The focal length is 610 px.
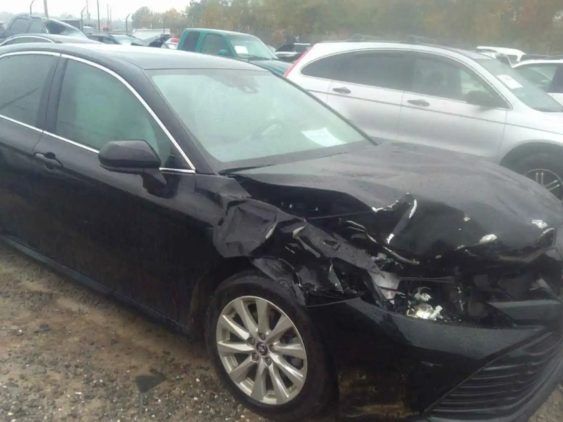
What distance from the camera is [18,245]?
164 inches

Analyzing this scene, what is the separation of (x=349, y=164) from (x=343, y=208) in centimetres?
70

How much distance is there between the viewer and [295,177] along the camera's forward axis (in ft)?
9.87

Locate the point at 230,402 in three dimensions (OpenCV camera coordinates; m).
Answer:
(-0.26, 0.99, 3.13)

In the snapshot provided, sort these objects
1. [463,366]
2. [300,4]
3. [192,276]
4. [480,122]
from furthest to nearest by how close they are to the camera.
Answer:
[300,4] > [480,122] > [192,276] > [463,366]

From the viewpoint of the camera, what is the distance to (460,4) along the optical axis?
31644 mm

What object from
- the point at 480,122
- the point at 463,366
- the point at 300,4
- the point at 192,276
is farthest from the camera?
the point at 300,4

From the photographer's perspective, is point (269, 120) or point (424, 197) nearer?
point (424, 197)

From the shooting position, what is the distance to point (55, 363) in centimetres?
338

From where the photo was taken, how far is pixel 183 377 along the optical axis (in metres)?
3.33

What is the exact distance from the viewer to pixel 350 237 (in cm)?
268

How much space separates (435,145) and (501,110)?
76 cm

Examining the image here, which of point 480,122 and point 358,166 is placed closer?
point 358,166

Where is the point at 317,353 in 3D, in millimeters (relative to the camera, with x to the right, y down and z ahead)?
(159, 624, 2670)

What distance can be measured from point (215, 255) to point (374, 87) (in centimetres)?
502

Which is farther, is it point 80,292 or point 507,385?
point 80,292

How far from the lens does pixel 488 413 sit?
258 cm

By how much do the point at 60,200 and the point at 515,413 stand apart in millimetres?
2743

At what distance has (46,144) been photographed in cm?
377

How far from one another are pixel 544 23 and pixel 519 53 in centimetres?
1500

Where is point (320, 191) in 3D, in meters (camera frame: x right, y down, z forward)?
(0.17, -0.09, 2.81)

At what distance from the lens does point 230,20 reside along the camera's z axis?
4549cm

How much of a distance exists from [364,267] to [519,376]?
31.2 inches
